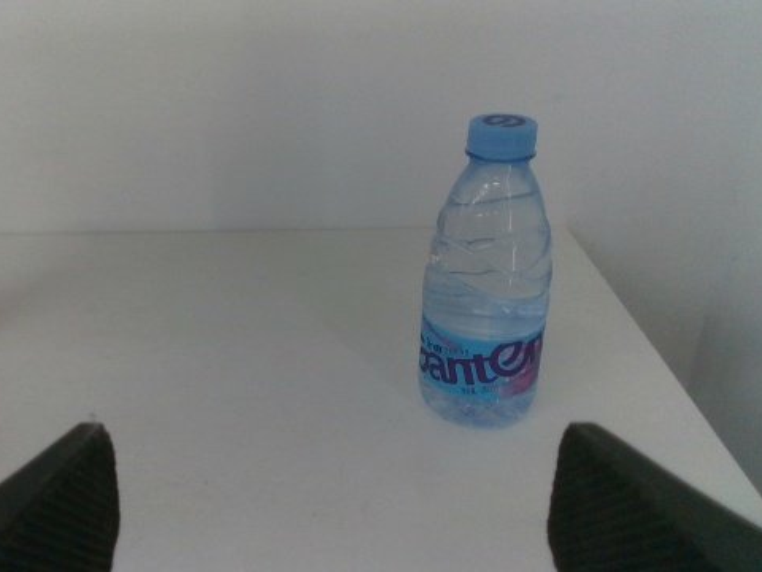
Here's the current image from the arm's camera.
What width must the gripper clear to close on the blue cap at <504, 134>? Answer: 31 millimeters
